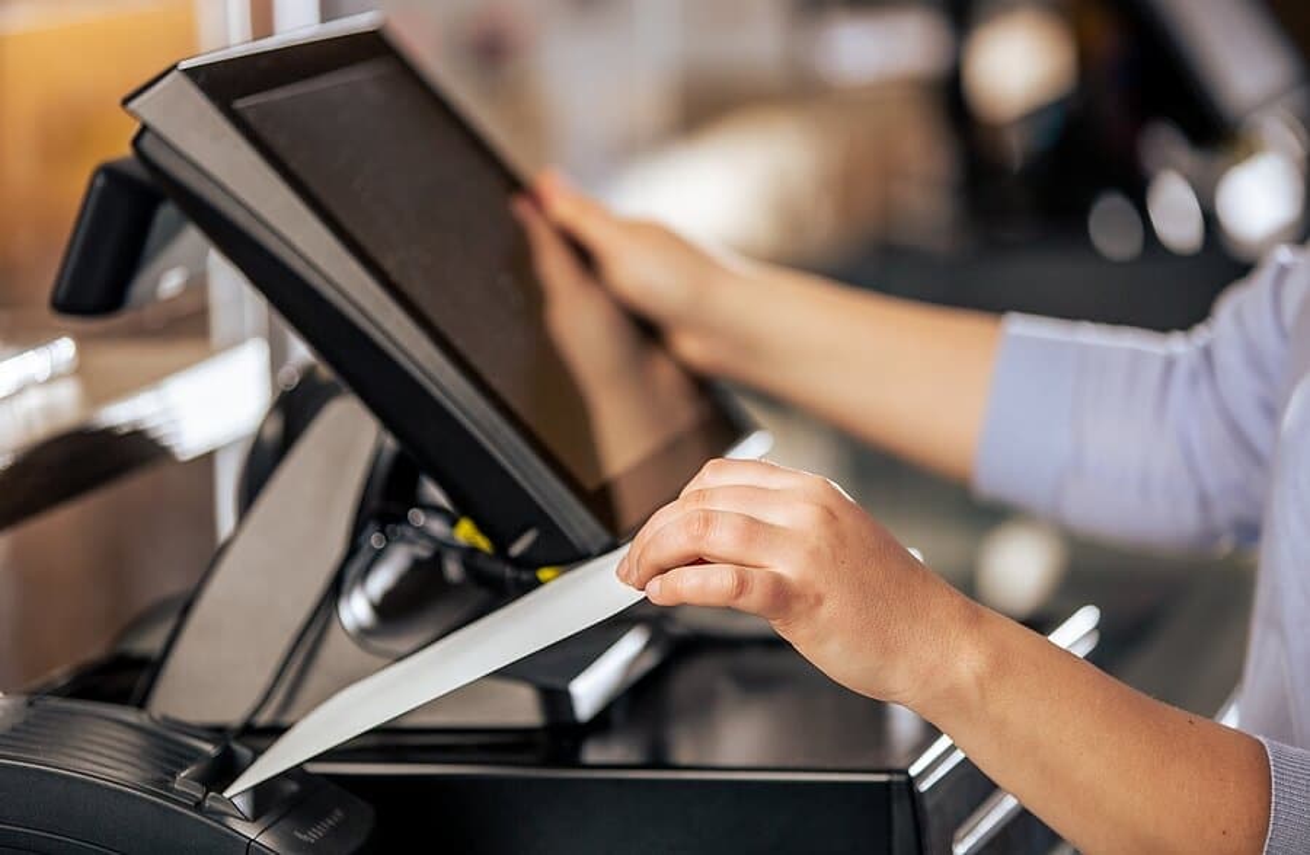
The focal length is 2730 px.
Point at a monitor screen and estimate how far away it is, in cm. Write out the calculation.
Pixel: (485, 278)
Edges: (297, 82), (673, 488)
Size in the image = √((673 - 297)² + (488 - 82)²) = 553 px
Real size ≈ 28.6 cm
Depth = focal length · real size / size in the image = 2730 · 28.6 / 553 = 141.2 cm
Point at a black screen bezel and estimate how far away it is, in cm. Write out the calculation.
Pixel: (376, 47)
Edges: (253, 56), (673, 497)
Size in the image = √((673 - 253)² + (497 - 56)²) = 609 px
Real size ≈ 30.7 cm
Depth = focal length · real size / size in the image = 2730 · 30.7 / 609 = 137.6 cm
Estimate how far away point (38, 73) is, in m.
1.651
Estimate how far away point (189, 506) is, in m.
1.798
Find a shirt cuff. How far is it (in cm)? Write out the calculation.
Pixel: (1029, 414)
Edges: (1016, 504), (1042, 318)
Size in the image = √((1042 - 1016)² + (504 - 318)²) = 188 px
Real size ≈ 11.8 cm
Depth = focal length · real size / size in the image = 2730 · 11.8 / 188 = 171.4 cm
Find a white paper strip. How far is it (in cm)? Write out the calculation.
Pixel: (451, 663)
Edges: (224, 794), (626, 549)
Size in the image = √((626 - 224)² + (794 - 549)²) = 471 px
Real size ≈ 20.2 cm
Depth = focal length · real size / size in the image = 2730 · 20.2 / 471 = 117.1 cm
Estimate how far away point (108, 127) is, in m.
1.677
